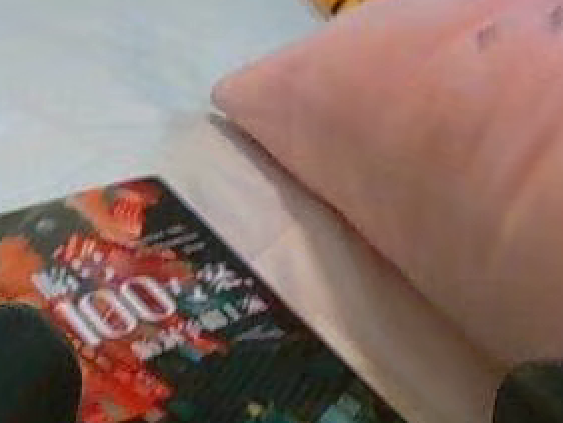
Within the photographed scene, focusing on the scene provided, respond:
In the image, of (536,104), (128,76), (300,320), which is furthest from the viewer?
(128,76)

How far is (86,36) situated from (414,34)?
29.4 cm

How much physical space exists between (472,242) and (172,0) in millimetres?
453

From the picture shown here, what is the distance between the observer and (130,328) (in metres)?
0.296

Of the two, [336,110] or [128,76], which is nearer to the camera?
[336,110]

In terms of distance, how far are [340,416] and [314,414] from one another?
10 mm

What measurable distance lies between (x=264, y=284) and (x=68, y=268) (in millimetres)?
81

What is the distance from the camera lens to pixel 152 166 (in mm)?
419

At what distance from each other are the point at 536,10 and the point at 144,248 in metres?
0.171

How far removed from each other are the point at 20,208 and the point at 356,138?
149mm

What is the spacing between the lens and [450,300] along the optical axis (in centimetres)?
32.1

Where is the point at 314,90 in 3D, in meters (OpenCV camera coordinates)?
(0.014, -0.054, 0.385)

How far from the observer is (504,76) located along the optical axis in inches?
11.60

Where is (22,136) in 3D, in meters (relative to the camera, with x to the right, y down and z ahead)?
(-0.132, -0.038, 0.418)

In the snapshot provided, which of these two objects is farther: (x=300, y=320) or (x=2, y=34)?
(x=2, y=34)

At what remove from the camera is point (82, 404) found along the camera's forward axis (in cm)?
26.1

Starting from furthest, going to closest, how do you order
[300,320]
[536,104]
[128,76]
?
[128,76], [300,320], [536,104]

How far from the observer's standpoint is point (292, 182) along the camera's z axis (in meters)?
0.448

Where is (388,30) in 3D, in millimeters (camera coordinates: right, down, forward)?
(44, -74, 355)

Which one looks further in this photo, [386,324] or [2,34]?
[2,34]

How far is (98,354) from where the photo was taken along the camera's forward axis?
281mm

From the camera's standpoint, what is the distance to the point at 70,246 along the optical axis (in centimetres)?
32.2

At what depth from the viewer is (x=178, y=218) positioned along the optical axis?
35.8cm
